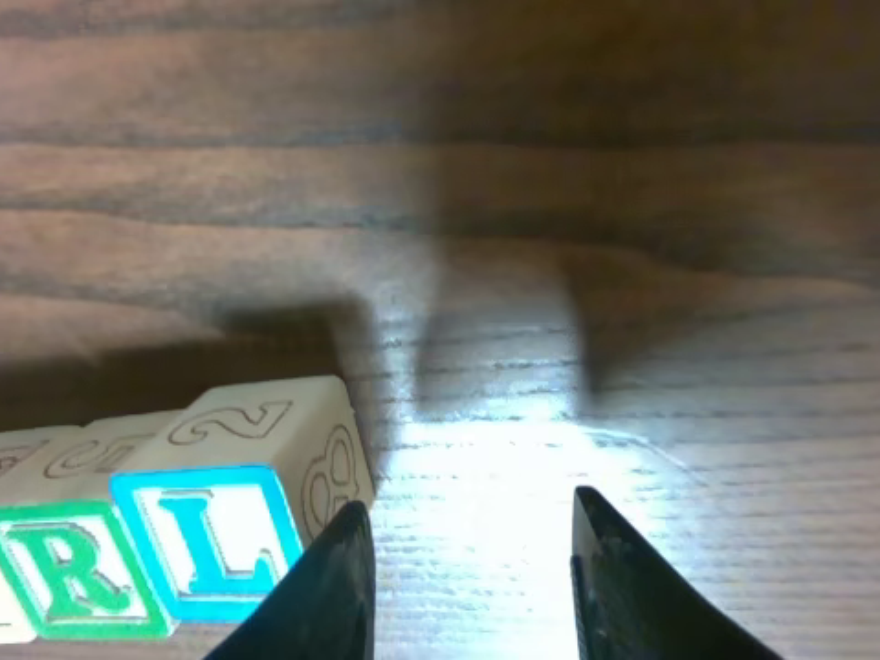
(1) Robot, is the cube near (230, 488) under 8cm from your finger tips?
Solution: Yep
